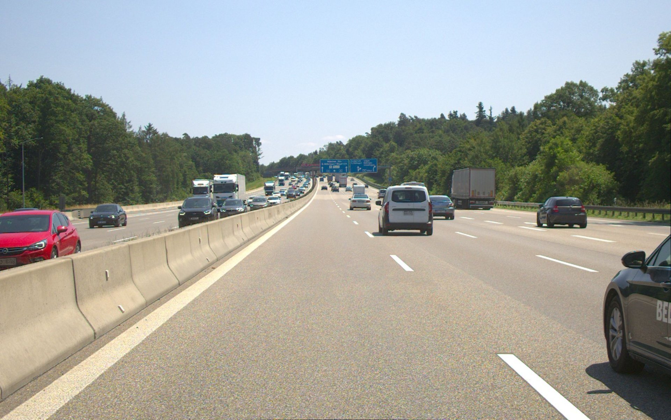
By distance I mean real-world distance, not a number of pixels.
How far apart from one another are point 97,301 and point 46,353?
263cm

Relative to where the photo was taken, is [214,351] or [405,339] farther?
[405,339]

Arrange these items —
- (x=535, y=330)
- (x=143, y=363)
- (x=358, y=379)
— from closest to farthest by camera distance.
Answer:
1. (x=358, y=379)
2. (x=143, y=363)
3. (x=535, y=330)

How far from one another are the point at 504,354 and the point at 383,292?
6.85 m

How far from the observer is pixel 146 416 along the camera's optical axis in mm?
7913

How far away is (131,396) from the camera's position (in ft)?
28.7

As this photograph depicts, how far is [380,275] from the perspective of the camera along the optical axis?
21.6m

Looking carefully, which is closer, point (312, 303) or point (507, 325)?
point (507, 325)

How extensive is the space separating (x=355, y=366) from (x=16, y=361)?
292 cm

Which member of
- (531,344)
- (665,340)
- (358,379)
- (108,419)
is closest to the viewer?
(108,419)

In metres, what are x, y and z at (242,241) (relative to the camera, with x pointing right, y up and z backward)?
(-2.33, -0.92, -30.83)

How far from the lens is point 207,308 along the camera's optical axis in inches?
602

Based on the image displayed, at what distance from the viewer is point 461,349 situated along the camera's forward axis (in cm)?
1154

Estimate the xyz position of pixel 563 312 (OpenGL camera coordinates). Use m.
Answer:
(2.92, -1.34, -15.20)

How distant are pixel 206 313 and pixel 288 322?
1250 mm

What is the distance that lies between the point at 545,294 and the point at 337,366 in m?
8.10

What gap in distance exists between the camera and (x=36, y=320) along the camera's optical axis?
998 cm

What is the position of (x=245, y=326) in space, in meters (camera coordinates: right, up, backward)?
(-0.98, -1.33, -13.28)

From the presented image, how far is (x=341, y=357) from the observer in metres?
11.0

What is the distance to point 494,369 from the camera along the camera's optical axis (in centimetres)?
1031

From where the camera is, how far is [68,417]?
315 inches

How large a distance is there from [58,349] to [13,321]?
3.15 ft

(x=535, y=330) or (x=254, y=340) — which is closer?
(x=254, y=340)
